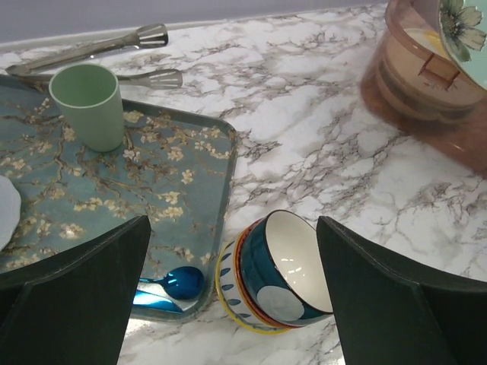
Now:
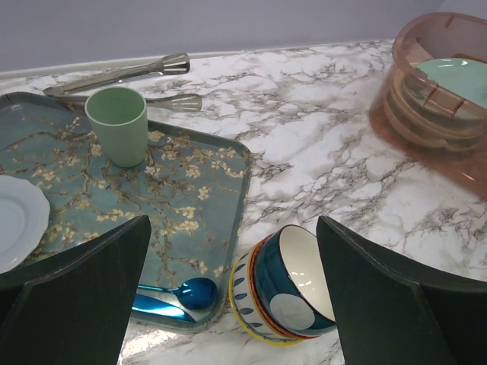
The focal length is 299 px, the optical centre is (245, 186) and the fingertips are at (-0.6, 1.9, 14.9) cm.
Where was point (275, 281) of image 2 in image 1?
[262, 272]
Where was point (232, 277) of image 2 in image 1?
[218, 266]
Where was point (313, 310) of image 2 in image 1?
[302, 302]
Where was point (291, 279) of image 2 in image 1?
[279, 270]
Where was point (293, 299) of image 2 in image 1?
[281, 292]
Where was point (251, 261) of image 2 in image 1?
[237, 250]
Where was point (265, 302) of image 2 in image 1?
[253, 293]
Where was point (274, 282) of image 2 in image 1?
[261, 274]
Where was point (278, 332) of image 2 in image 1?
[267, 323]
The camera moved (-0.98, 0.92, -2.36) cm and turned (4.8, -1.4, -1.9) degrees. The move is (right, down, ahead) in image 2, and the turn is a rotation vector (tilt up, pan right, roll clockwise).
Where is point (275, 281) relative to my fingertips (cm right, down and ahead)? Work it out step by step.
Same point in image 1: (262, 272)
Lens distortion: small
Corrected for the turn = (262, 272) rotated by (-4.8, 1.4, 1.9) degrees = (267, 301)
Shift in y = 301 - 281 = 20 px
Pixels from centre = 301 - 186 = 115 px
Depth = (focal length * move down - pixels from centre * move ahead) / shift = (299 * 0.92 - 115 * (-2.36)) / 20 = (275.08 - (-271.4)) / 20 = 546.48 / 20 = 27.3 cm
Right of the camera = (x - centre x) * depth / focal length = (275 - 245) * 27.3 / 299 = 2.7 cm
Down from the camera = (y - centre y) * depth / focal length = (281 - 186) * 27.3 / 299 = 8.7 cm
From the fingertips = (right, down, depth) - fingertips = (2.7, 8.7, 27.3) - (-0.6, 1.9, 14.9) = (3.3, 6.8, 12.4) cm
Between the fingers? no
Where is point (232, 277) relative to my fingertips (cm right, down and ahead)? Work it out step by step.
Same point in image 1: (218, 266)
Lens distortion: small
Corrected for the turn = (218, 266) rotated by (-4.8, 1.4, 1.9) degrees = (222, 292)
Shift in y = 292 - 277 = 15 px
Pixels from centre = 292 - 186 = 106 px
Depth = (focal length * move down - pixels from centre * move ahead) / shift = (299 * 0.92 - 106 * (-2.36)) / 15 = (275.08 - (-250.16)) / 15 = 525.24 / 15 = 35.0 cm
Right of the camera = (x - centre x) * depth / focal length = (232 - 245) * 35.0 / 299 = -1.5 cm
Down from the camera = (y - centre y) * depth / focal length = (277 - 186) * 35.0 / 299 = 10.7 cm
From the fingertips = (right, down, depth) - fingertips = (-1.5, 10.7, 35.0) - (-0.6, 1.9, 14.9) = (-0.9, 8.8, 20.1) cm
Between the fingers? no
